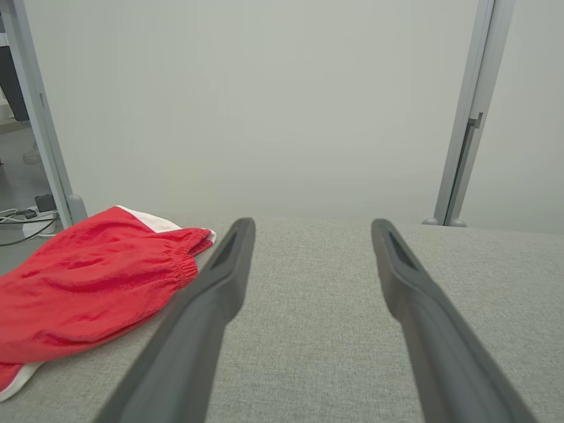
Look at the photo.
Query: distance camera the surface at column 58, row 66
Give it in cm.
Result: About 74.6 cm.
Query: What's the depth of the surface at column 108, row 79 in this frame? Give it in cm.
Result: Estimated at 73.6 cm.
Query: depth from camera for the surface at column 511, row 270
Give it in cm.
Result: The camera is 31.6 cm from the surface at column 511, row 270.
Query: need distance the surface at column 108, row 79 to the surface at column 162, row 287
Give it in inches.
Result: approx 25.8 in
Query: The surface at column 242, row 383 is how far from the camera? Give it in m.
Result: 0.225 m from the camera.
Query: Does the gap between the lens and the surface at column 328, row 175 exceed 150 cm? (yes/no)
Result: No.
